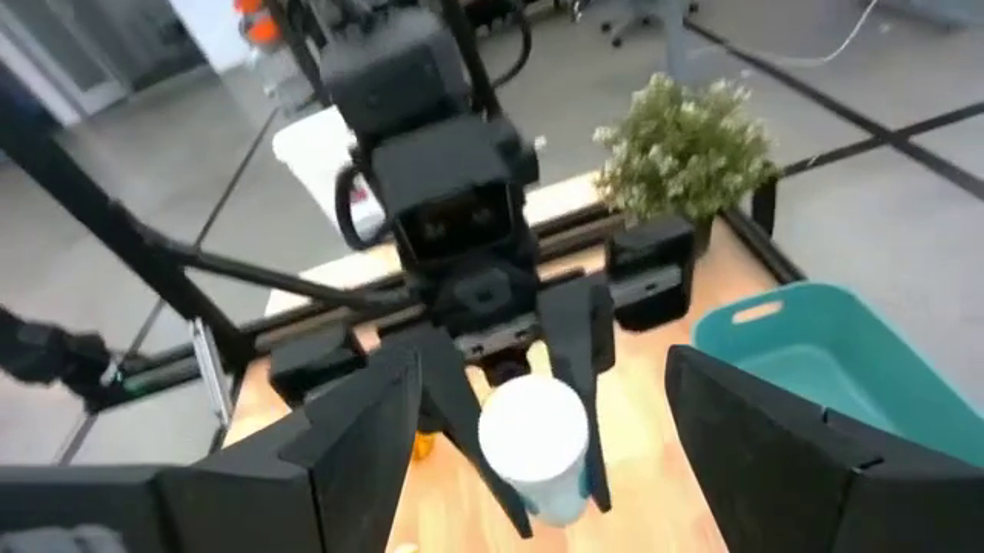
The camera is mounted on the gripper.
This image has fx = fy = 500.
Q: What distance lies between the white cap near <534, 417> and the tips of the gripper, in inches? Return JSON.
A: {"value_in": 0.7}
